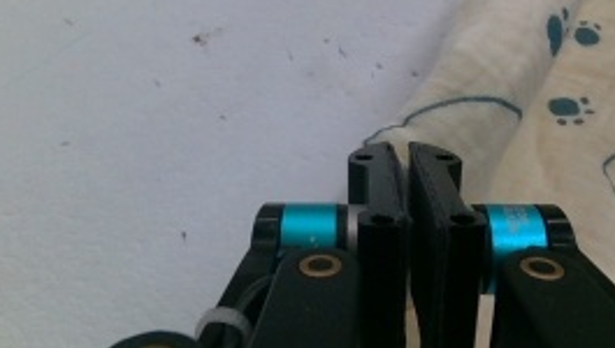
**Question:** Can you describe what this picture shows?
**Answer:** A black gripper with shiny blue parts is seen over a pale, speckled surface, with a cream fabric with a dark teal paw-print pattern on the right.

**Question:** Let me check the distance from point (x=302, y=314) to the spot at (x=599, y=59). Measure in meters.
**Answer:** 0.182 m

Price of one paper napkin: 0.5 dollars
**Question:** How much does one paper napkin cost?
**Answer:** One paper napkin costs 0.5 dollars.

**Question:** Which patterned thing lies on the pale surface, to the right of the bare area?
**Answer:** A cream cloth with paw prints

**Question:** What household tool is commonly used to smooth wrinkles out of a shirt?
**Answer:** An iron

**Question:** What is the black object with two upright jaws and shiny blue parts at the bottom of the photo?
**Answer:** It is a robotic gripper.

